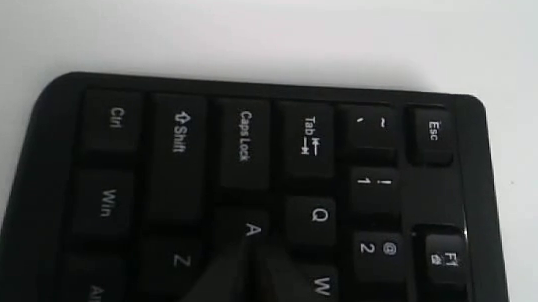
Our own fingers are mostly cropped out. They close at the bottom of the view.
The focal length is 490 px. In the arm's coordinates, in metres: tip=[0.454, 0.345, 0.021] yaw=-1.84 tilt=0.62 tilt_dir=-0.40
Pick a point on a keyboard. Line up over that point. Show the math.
Keyboard: pixel (143, 174)
Spot straight below the gripper: (237, 295)
Gap right in the image ≈ -0.029 m
Gap up in the image ≈ 0.033 m
Image right, in the arm's axes = (cos(yaw), sin(yaw)) = (cos(-1.84), sin(-1.84)) = (-0.266, -0.964)
Image up, in the arm's axes = (-sin(yaw), cos(yaw)) = (0.964, -0.266)
Move = gap right × image right + gap up × image up = -0.029 × (-0.266, -0.964) + 0.033 × (0.964, -0.266) = (0.040, 0.019) m
Goal = tip + move = (0.454, 0.345) + (0.040, 0.019) = (0.494, 0.364) m
Distance to move = √(0.040² + 0.019²) = 0.044 m
Lined up to begin with (within 0.02 m)? 0.044 ≥ 0.02, so no
